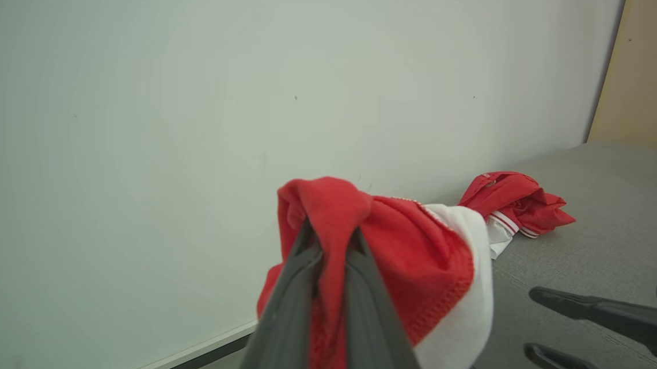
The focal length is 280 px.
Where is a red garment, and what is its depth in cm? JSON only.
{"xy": [505, 192], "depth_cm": 48.4}
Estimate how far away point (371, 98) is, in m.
0.637
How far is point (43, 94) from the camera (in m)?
0.366
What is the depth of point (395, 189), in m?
0.779
